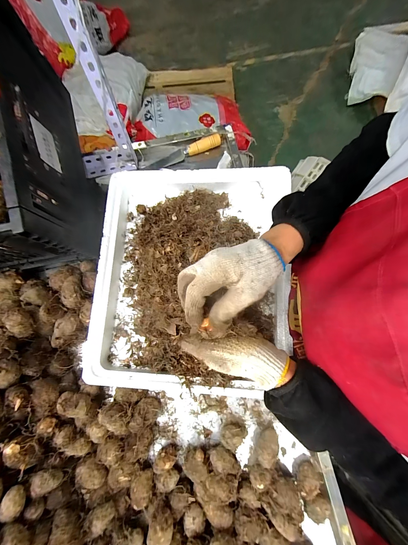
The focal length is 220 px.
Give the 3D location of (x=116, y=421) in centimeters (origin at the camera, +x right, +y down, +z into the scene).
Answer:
(-15.2, 26.1, 36.1)

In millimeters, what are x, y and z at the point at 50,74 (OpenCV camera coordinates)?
(-308, -392, 484)

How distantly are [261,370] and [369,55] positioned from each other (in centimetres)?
182.1

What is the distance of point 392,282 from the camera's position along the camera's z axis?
168 millimetres

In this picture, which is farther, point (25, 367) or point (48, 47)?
point (48, 47)

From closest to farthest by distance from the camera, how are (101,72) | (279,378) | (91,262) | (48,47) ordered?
(279,378) < (101,72) < (91,262) < (48,47)

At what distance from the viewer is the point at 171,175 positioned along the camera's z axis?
1.597ft

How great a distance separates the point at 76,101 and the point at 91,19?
19.52 inches

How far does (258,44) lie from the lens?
4.785 feet

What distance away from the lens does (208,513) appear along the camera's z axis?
34.2cm

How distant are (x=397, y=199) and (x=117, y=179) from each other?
492 millimetres

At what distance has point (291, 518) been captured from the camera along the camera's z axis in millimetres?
331

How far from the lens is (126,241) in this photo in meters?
0.505

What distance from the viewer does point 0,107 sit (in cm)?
31.9

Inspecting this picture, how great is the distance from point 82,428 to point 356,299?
480 mm

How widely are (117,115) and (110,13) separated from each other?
4.929 feet

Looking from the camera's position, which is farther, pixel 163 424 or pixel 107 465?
pixel 163 424

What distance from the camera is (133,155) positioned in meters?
0.548

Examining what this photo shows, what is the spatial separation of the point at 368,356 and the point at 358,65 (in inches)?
68.77

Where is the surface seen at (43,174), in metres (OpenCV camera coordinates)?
(-0.275, -0.162, 0.397)

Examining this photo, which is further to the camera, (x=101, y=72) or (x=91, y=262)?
(x=91, y=262)

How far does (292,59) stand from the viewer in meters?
1.431

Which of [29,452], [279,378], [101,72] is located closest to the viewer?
[279,378]
